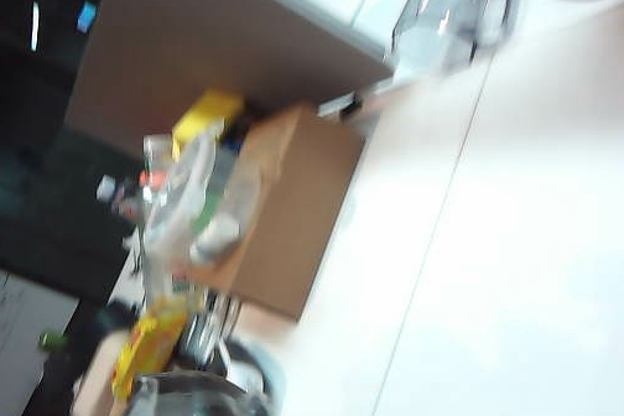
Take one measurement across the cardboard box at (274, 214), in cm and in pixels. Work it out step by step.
Actual size ≈ 22.7 cm
Opposite edges: (242, 299), (314, 112)
Size in pixels = √((314 - 242)² + (299 - 112)²) = 200 px
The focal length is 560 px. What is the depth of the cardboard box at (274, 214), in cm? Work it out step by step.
Depth = focal length × actual size / size in pixels = 560 × 22.7 / 200 = 63.6 cm
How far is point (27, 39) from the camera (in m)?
3.137
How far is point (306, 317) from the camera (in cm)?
61.2
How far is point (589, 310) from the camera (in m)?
0.330
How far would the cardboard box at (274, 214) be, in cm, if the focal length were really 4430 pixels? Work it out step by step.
Depth = focal length × actual size / size in pixels = 4430 × 22.7 / 200 = 502.8 cm
